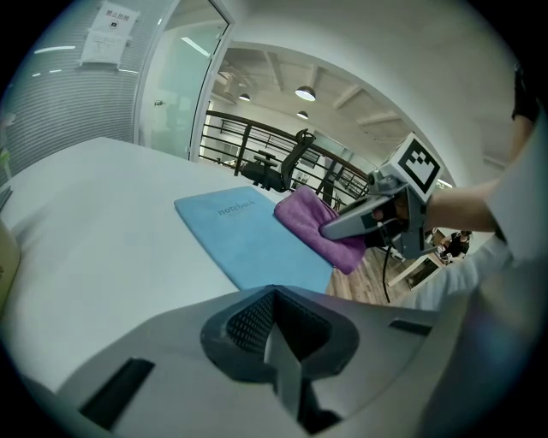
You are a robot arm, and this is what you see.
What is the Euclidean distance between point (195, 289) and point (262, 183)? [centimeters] 139.7 cm.
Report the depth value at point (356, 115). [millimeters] 3335 mm.
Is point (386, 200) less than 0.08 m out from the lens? Nope.
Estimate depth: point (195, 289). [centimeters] 9.4 cm.
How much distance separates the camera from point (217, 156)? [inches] 89.9 in.
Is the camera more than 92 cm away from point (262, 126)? Yep.
